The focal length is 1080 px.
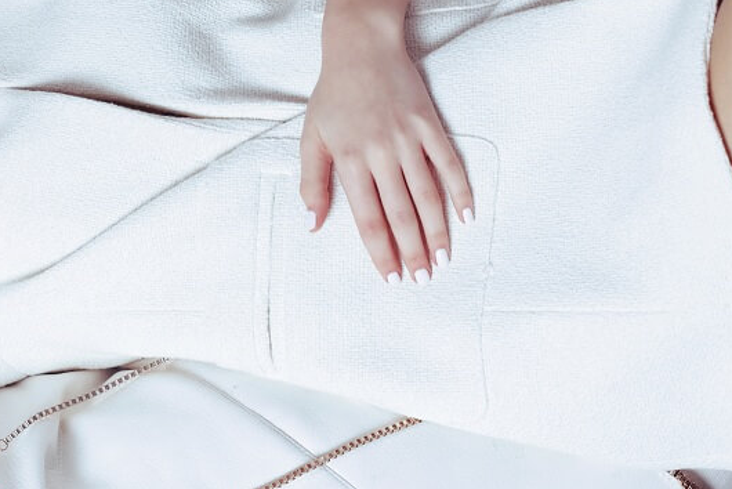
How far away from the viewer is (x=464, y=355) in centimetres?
92

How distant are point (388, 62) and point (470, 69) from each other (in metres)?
0.07

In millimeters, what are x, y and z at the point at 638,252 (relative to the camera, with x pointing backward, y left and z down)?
(-861, -209, 5)

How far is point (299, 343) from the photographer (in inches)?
38.1

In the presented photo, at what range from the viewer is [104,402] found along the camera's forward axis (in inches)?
43.5

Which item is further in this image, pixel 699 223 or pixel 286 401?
pixel 286 401

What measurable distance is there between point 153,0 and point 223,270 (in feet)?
0.96

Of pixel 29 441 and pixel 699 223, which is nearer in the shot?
pixel 699 223

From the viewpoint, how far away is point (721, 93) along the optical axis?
2.73ft

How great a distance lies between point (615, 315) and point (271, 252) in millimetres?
299

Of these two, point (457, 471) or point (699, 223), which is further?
point (457, 471)

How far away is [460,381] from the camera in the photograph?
0.93 meters

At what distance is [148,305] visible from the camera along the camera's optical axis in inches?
39.9

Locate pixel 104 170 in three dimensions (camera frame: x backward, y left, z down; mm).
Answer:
(-1052, 260, -73)

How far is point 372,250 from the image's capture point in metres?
0.92

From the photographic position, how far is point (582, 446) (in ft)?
3.02

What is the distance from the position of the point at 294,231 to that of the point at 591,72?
0.29m

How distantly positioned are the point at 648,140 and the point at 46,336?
1.99 feet

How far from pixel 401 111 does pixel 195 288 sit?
9.9 inches

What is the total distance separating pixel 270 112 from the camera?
104 cm

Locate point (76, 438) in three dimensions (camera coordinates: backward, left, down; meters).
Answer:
(-1.08, 0.29, 0.19)
